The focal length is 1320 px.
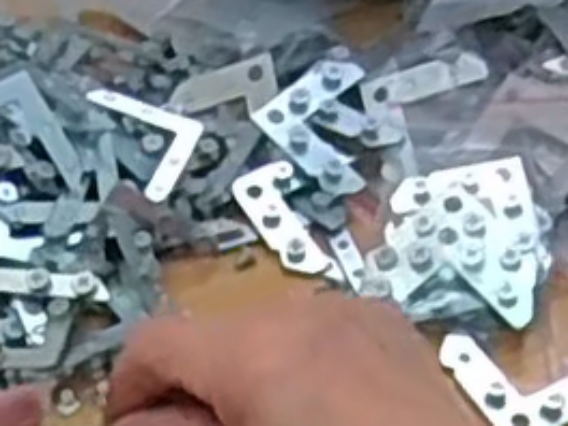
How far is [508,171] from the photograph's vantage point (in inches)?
17.59

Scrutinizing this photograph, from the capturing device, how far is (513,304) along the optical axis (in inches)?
16.38

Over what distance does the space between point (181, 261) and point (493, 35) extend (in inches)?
5.74

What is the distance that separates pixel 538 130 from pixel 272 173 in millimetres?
96

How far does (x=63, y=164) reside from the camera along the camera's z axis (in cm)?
43.8

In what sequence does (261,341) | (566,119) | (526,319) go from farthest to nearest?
(566,119) → (526,319) → (261,341)

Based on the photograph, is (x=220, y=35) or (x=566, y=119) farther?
(x=220, y=35)

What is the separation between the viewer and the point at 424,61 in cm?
48.5

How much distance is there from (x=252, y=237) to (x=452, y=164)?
76 mm

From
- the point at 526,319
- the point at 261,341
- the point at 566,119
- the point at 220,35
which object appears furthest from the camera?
the point at 220,35

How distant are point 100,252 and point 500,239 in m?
0.13

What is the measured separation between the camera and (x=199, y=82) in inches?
19.89

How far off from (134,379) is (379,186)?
144 millimetres

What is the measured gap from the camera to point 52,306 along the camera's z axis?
418mm

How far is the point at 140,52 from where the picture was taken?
51.2 centimetres

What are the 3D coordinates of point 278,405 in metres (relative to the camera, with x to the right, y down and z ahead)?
(-0.001, 0.045, 0.313)

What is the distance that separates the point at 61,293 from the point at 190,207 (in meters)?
0.06

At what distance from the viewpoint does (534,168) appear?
459 millimetres

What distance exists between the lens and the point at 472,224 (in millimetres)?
433

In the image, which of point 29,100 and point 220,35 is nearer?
point 29,100

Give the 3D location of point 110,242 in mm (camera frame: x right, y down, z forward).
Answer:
(-56, 9, 436)

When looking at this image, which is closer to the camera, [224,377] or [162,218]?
[224,377]

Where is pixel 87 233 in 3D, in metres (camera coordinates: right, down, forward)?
(-0.064, 0.007, 0.436)
